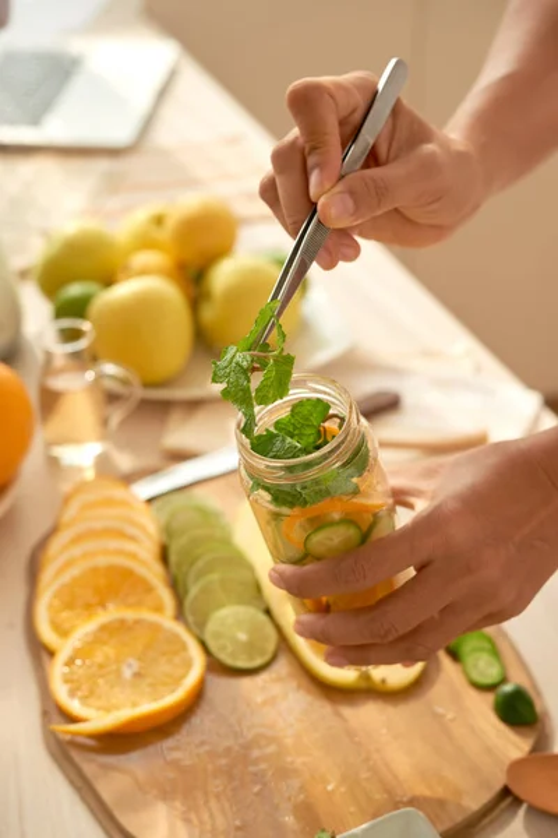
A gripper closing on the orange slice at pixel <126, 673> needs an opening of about 8.5cm.
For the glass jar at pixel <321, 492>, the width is 6.6cm.
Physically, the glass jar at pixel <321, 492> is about 11.5cm in length.
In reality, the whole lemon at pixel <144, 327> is 7.3cm wide.
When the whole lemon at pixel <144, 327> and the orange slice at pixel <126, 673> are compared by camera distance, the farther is the whole lemon.
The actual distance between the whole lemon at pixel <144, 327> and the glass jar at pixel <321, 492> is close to 36.1cm.
